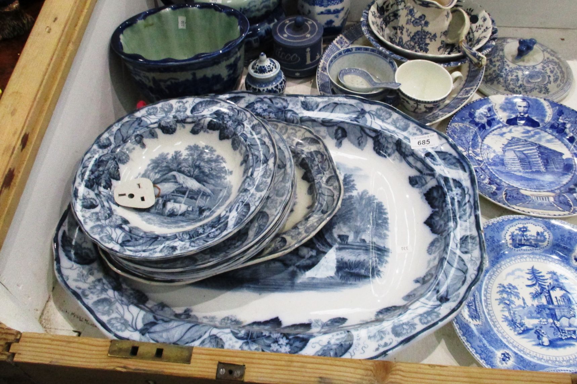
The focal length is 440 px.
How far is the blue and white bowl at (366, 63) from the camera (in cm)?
105.3
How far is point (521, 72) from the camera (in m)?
1.056
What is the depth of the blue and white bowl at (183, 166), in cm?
68.9
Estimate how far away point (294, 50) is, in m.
1.017
